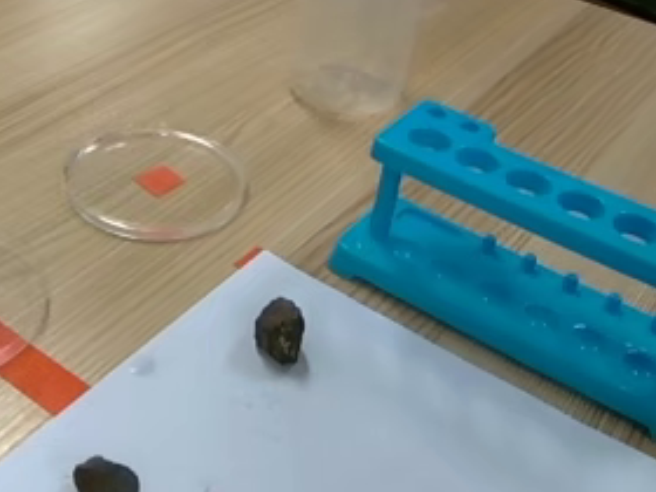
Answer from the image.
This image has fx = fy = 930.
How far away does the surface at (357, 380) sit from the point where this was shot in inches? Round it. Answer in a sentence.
The range from the camera to the surface at (357, 380) is 17 inches.

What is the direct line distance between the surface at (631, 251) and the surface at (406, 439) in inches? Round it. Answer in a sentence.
The distance separating the surface at (631, 251) and the surface at (406, 439) is roughly 5 inches.

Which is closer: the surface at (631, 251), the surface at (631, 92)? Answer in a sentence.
Of the surface at (631, 251) and the surface at (631, 92), the lower depth value goes to the surface at (631, 251).

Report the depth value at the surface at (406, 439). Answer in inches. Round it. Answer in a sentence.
From the look of it, the surface at (406, 439) is 16 inches from the camera.

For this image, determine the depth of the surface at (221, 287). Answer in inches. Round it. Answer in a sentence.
The camera is separated from the surface at (221, 287) by 19 inches.

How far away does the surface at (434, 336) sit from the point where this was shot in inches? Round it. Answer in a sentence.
Along the camera's viewing axis, the surface at (434, 336) is 19 inches out.

